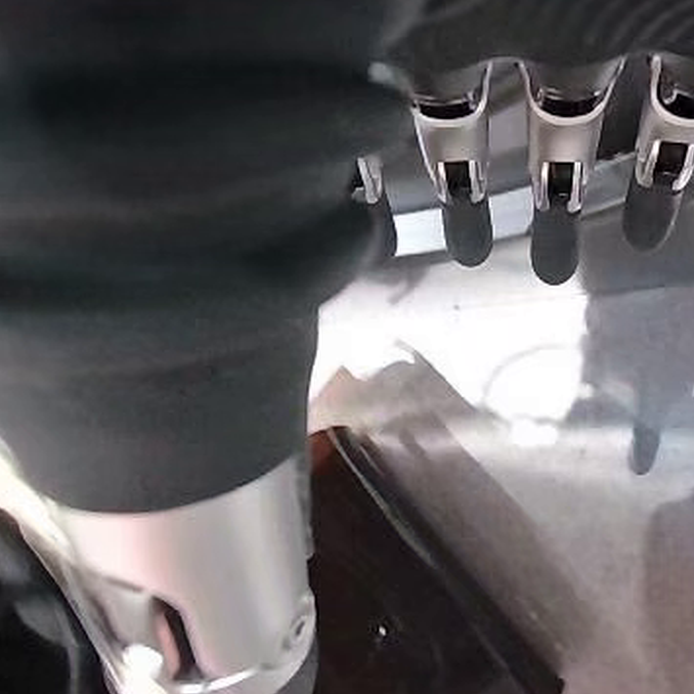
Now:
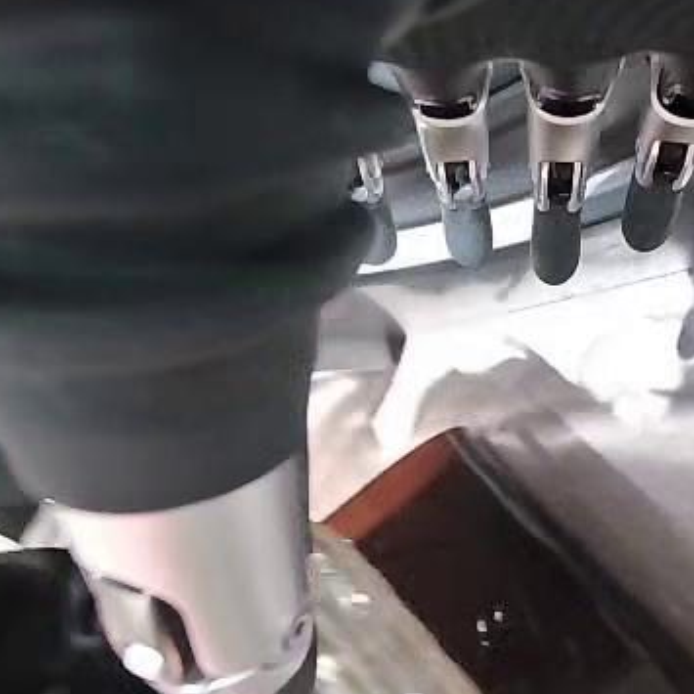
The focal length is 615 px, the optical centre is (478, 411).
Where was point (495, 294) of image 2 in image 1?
[388, 297]
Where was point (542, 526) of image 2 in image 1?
[414, 529]
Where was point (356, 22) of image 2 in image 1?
on the gripper
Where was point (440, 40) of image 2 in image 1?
on the gripper
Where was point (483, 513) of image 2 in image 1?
[357, 512]
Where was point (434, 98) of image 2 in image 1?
on the gripper
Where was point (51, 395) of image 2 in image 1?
on the gripper
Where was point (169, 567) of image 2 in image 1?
on the gripper
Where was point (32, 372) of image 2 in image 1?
on the gripper
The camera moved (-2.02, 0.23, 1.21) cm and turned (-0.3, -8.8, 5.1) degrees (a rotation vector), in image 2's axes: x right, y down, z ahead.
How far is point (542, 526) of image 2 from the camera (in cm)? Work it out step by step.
Match in image 1: (414, 529)
Lens distortion: small
Without the rotation = (414, 529) rotated by (0.3, 8.8, -5.1) degrees = (519, 526)
Disparity in x = 519 - 542 = -23 px
Pixels from centre = 519 - 478 = 41 px
Depth = (focal length * move right - pixels from centre * move ahead) / disparity = (615 * (-2.02) - 41 * 1.21) / (-23) = (-1242.3 - 49.61) / (-23) = -1291.91 / (-23) = 56.2 cm
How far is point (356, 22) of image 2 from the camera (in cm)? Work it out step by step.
Match in image 1: it moves with the camera, so can't triangulate
Depth by eye ≈ 5.1 cm
